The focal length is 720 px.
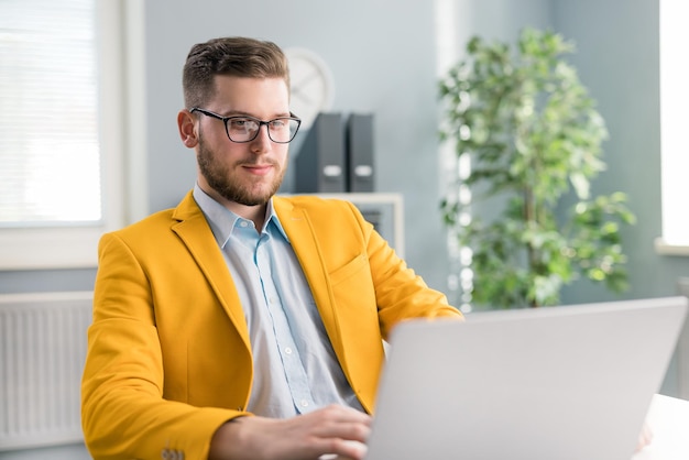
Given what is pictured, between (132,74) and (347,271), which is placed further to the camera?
(132,74)

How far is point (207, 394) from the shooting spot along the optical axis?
120cm

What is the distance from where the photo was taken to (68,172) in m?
3.01

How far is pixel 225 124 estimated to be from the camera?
1.30 metres

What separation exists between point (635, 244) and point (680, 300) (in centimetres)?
261

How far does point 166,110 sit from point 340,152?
77 cm

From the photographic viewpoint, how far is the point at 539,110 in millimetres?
3645

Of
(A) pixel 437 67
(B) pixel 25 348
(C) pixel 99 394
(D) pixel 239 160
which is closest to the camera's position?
(C) pixel 99 394

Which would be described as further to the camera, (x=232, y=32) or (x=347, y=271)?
(x=232, y=32)

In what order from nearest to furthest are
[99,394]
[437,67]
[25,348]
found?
[99,394] → [25,348] → [437,67]

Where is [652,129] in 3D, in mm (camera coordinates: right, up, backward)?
(1320, 432, -3096)

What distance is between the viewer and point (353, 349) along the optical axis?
1.32m

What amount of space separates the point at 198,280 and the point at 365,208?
1.81m

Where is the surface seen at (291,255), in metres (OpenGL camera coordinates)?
(-0.10, -0.05, -1.41)

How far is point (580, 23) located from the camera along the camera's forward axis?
3.50m

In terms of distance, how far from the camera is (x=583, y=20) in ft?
11.4

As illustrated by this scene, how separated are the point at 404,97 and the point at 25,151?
166cm

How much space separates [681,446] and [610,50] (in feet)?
8.95

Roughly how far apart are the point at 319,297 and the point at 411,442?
26.5 inches

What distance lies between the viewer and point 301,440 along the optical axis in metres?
0.76

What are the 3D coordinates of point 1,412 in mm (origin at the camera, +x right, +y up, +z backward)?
(-1311, -697, -2760)

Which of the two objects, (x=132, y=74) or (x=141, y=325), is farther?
(x=132, y=74)

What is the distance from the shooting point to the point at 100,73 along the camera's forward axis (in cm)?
299
